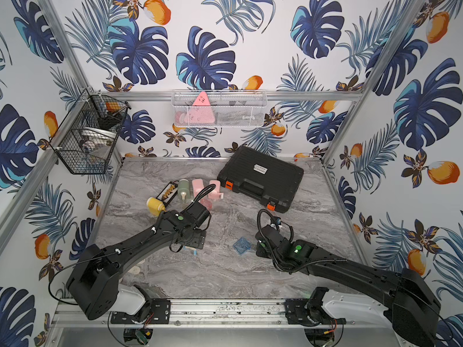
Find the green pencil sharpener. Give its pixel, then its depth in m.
(184, 193), 1.019 m
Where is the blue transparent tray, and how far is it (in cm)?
(241, 245), 92.1 cm
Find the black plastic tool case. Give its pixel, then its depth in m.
(281, 182), 1.049 m
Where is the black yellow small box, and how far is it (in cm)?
(168, 193), 107.3 cm
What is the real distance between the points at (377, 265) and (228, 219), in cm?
63.3
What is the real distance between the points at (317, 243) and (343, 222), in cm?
19.6
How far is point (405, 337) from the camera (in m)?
0.45
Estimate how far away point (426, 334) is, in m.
0.41
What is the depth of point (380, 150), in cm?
86.2
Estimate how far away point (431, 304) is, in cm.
43.6
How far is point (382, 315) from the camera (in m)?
0.48
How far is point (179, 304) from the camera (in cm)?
78.7
